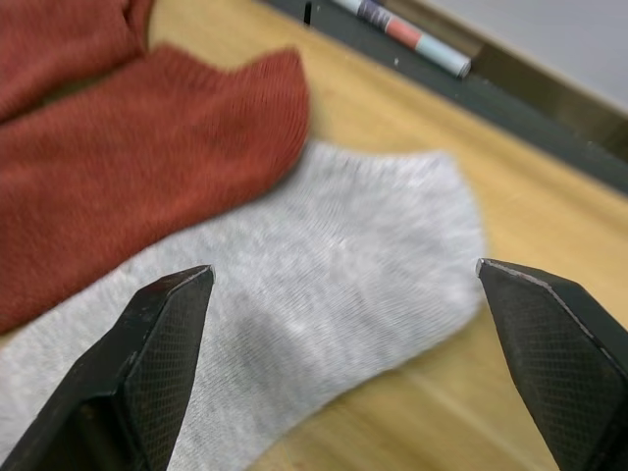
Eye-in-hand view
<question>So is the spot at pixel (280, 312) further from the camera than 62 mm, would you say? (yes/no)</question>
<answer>Yes.</answer>
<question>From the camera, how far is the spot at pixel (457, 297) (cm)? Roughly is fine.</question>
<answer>13 cm.</answer>
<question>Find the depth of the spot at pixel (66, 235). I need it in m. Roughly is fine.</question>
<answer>0.14 m.</answer>
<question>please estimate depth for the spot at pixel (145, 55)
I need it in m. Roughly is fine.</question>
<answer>0.18 m.</answer>
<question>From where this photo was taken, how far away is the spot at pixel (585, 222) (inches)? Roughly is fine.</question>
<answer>6 in.</answer>
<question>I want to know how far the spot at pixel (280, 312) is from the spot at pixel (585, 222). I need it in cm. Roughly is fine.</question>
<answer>13 cm.</answer>
